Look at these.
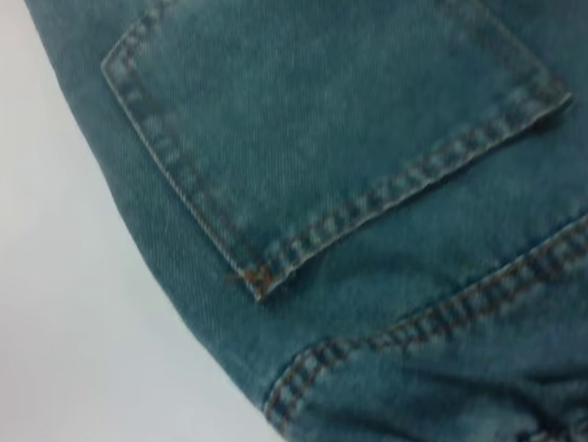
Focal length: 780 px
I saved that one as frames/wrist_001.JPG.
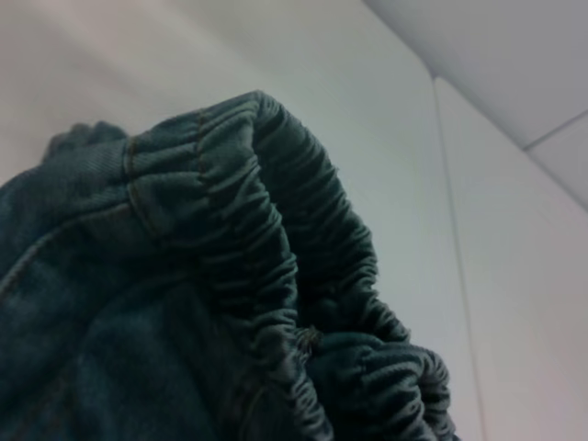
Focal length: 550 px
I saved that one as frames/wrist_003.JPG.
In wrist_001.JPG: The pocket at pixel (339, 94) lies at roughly 28.0 cm from the camera.
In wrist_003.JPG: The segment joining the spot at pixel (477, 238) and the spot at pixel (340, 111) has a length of 18.6 cm.
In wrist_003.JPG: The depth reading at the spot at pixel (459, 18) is 63.0 cm.
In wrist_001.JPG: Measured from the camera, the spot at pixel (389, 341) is 24.4 cm away.
